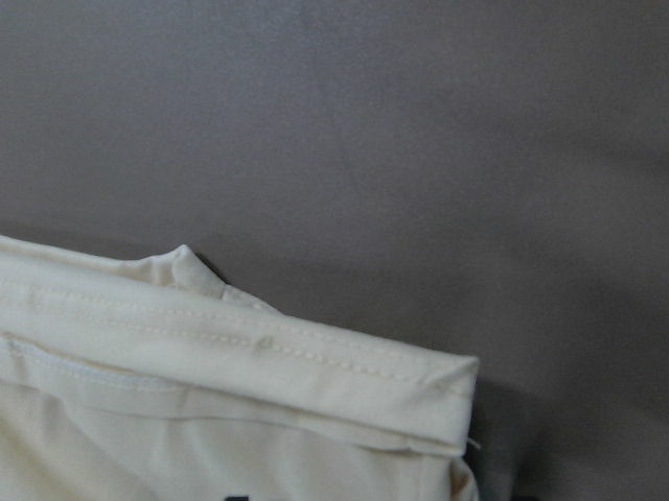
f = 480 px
Let me know the depth of point (x=382, y=56). A rough figure will do. Say it as you would aloud.
one hundred forty-seven millimetres
distance camera point (x=591, y=399)
A rough figure will do. Say it as you would aloud.
one hundred thirty-four millimetres
Please report the distance between the lens and point (x=249, y=85). A rough figure will do. Say it as you would aloud.
one hundred sixty-two millimetres
in the picture how much farther away point (x=225, y=194) is than point (x=605, y=447)
A rough figure will do. Say it as you would aloud.
thirty-four millimetres
